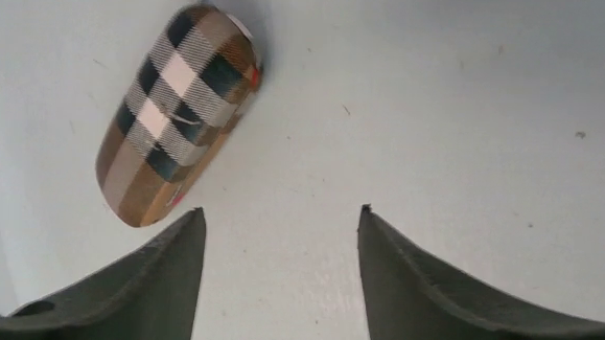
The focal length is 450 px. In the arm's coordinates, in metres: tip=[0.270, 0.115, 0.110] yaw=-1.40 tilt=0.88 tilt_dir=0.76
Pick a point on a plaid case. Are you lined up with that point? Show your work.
Plaid case: at (193, 88)
Where the gripper would land, going straight down: (388, 171)
Gap right in the picture ≈ -0.092 m
Gap up in the picture ≈ 0.041 m
Picture right, in the arm's axes = (cos(yaw), sin(yaw)) = (cos(-1.40), sin(-1.40)) = (0.170, -0.985)
Picture up, in the arm's axes = (-sin(yaw), cos(yaw)) = (0.985, 0.170)
Move = gap right × picture right + gap up × picture up = -0.092 × (0.170, -0.985) + 0.041 × (0.985, 0.170) = (0.025, 0.098) m
New position = tip + move = (0.270, 0.115) + (0.025, 0.098) = (0.295, 0.213) m
Length of the move = √(0.025² + 0.098²) = 0.101 m
Lined up (within 0.02 m)? 0.101 ≥ 0.02, so no
